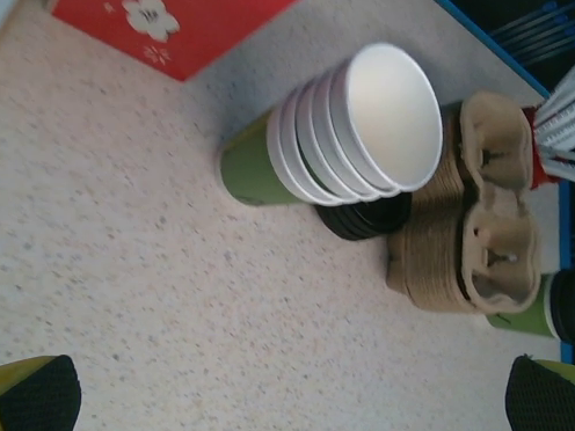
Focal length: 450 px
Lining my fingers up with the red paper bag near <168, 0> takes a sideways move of 79 millimeters left.
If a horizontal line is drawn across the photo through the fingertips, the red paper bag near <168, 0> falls above it.
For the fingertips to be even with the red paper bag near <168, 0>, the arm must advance 242 millimeters.
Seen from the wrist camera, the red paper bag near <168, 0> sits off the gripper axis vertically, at 65 millimeters up.
